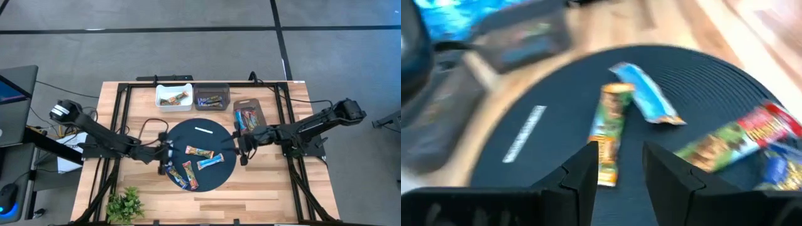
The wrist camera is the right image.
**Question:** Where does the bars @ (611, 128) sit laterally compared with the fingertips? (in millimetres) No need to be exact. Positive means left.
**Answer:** +1

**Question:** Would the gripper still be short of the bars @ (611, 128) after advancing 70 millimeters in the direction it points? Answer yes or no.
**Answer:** Yes

